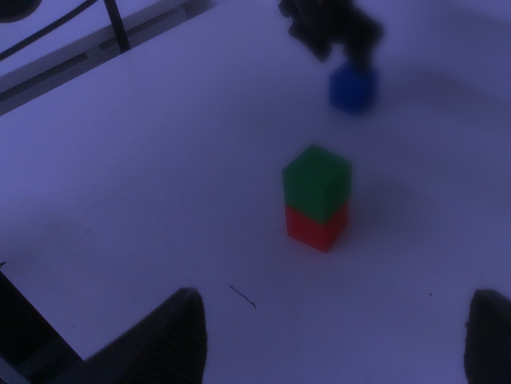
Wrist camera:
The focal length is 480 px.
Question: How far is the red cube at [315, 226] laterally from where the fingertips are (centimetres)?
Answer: 0.2 cm left.

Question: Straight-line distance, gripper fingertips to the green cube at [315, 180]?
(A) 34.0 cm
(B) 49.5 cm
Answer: A

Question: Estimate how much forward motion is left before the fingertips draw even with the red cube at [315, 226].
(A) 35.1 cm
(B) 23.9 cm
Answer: A

